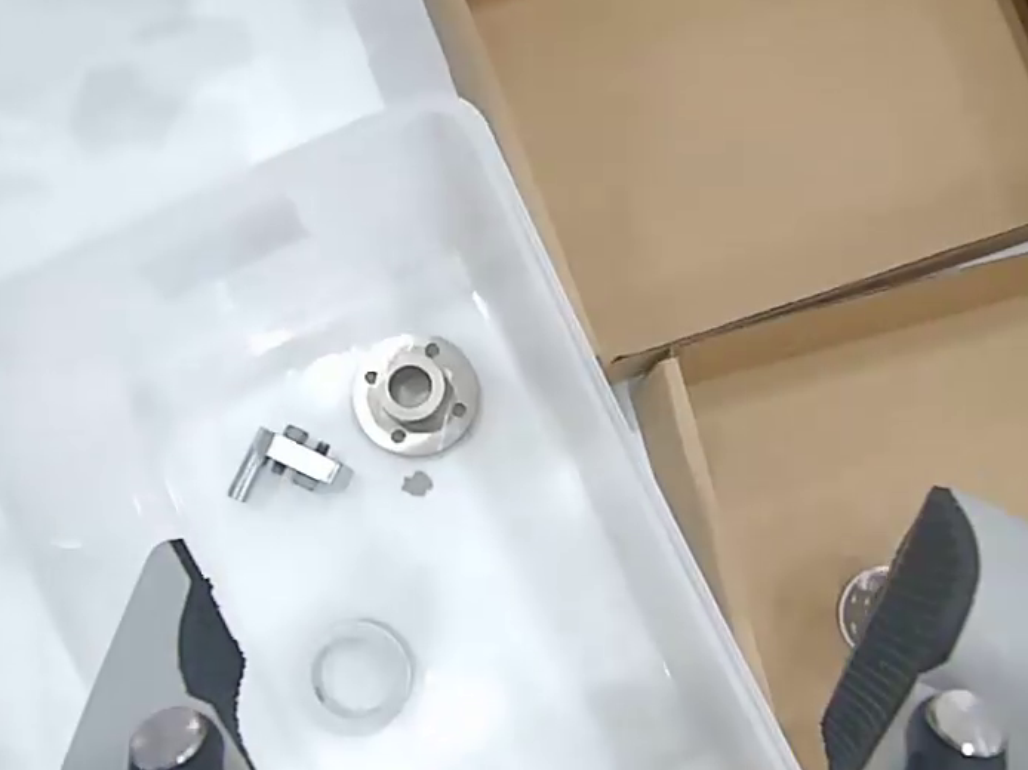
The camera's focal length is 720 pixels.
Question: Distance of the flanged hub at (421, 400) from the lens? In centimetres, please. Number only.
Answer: 32.9

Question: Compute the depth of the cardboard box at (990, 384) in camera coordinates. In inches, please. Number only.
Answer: 13.9

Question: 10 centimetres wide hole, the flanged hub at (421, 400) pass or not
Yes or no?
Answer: yes

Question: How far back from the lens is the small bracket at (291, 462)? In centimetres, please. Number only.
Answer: 31.8

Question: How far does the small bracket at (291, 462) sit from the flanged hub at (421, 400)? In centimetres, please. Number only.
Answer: 6.3

